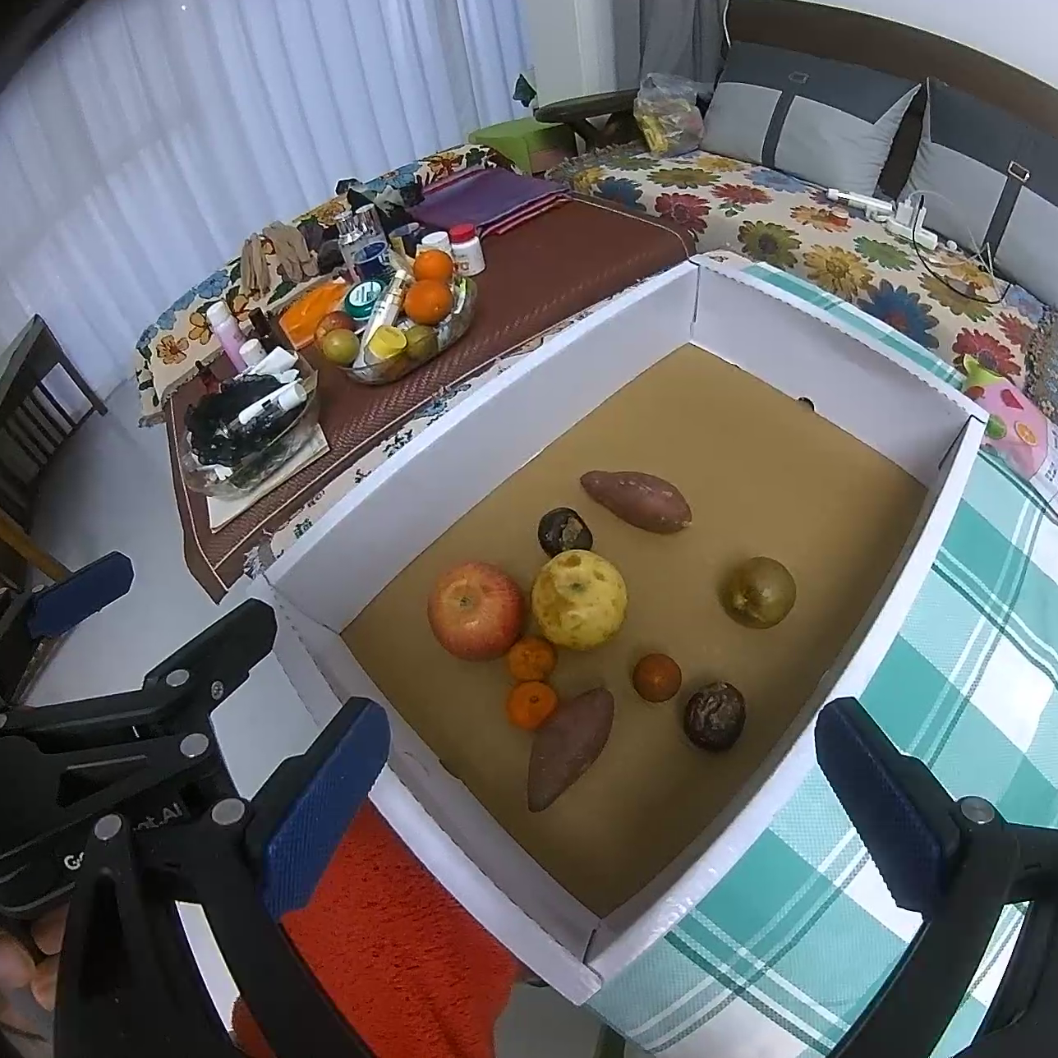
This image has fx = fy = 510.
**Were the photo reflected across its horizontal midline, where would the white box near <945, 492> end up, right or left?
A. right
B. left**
A. right

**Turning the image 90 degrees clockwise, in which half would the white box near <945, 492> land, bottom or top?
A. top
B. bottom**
B. bottom

